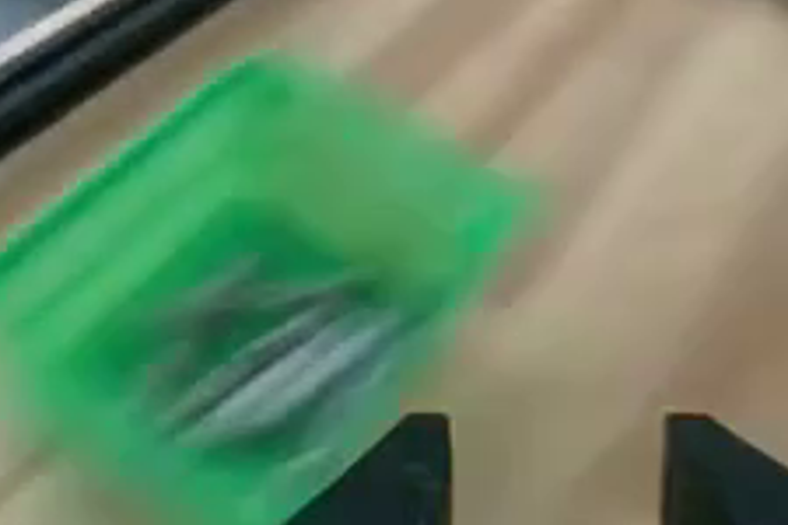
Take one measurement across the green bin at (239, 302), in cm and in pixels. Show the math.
Actual size ~ 15.6 cm
Edge pixels: (73, 456), (412, 117)
Size in the image = sqrt((412 - 73)**2 + (456 - 117)**2) = 479 px
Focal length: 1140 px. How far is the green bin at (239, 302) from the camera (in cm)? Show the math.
Depth = focal length * actual size / size in the image = 1140 * 15.6 / 479 = 37.1 cm
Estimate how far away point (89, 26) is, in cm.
44.1
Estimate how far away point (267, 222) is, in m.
0.413
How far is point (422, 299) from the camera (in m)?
0.405
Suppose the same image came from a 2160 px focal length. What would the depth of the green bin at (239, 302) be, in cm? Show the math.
Depth = focal length * actual size / size in the image = 2160 * 15.6 / 479 = 70.3 cm
